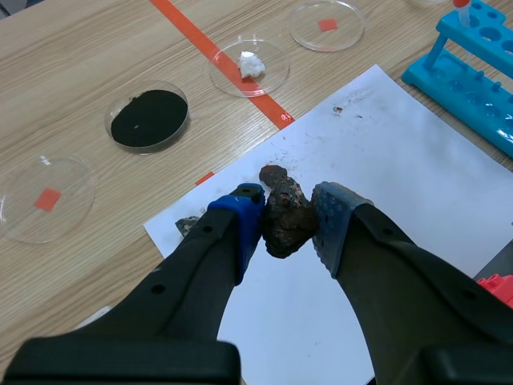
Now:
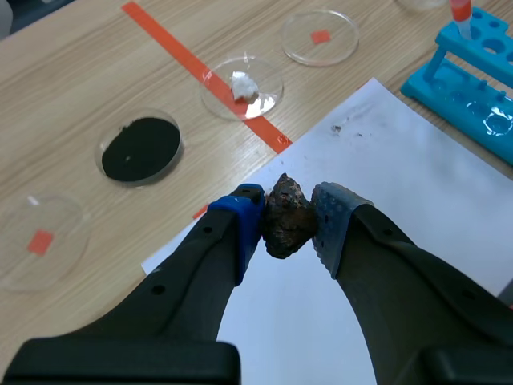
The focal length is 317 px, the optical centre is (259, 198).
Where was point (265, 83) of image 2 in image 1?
[272, 65]
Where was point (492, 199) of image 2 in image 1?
[482, 181]
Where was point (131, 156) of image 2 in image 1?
[139, 124]
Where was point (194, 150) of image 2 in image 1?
[200, 122]
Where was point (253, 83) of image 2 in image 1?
[261, 63]
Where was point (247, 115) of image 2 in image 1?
[253, 93]
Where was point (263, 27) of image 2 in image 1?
[273, 13]
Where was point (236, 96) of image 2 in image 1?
[243, 75]
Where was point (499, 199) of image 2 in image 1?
[489, 182]
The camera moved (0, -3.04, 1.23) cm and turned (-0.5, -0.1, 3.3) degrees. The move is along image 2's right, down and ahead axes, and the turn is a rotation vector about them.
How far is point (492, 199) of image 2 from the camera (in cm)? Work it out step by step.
In image 1: (482, 181)
Lens distortion: small
Corrected for the turn = (482, 181) rotated by (0.5, 0.1, -3.3) degrees = (482, 165)
Disparity in y = 165 - 199 = -34 px
Pixels from centre = 165 - 198 = -33 px
Depth = (focal length × move down - pixels from centre × move ahead) / disparity = (317 × (-3.04) - (-33) × 1.23) / (-34) = (-963.68 - (-40.59)) / (-34) = -923.09 / (-34) = 27.1 cm
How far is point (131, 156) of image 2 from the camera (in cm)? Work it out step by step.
In image 1: (139, 124)
Lens distortion: small
Corrected for the turn = (139, 124) rotated by (0.5, 0.1, -3.3) degrees = (135, 128)
Disparity in y = 128 - 156 = -28 px
Pixels from centre = 128 - 198 = -70 px
Depth = (focal length × move down - pixels from centre × move ahead) / disparity = (317 × (-3.04) - (-70) × 1.23) / (-28) = (-963.68 - (-86.1)) / (-28) = -877.58 / (-28) = 31.3 cm
